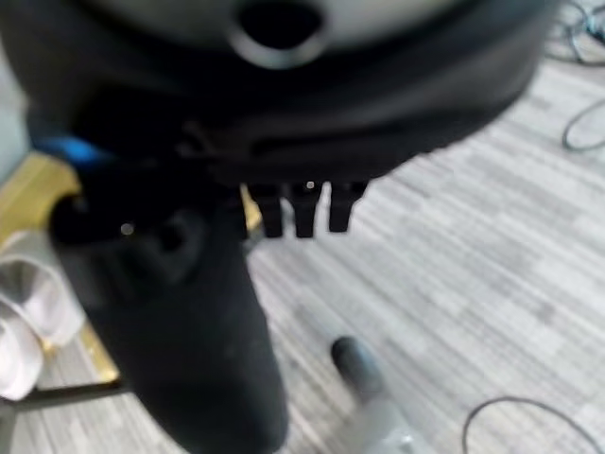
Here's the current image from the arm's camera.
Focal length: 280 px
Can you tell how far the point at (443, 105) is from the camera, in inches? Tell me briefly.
The depth of the point at (443, 105) is 1.9 in.
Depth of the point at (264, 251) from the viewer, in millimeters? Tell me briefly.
The camera sees the point at (264, 251) at a depth of 688 mm.
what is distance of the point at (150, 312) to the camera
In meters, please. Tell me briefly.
From where the picture was taken, the point at (150, 312) is about 0.070 m away.
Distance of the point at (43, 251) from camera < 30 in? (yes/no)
yes
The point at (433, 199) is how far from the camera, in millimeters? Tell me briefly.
The camera is separated from the point at (433, 199) by 610 mm.
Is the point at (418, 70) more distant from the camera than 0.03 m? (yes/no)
yes
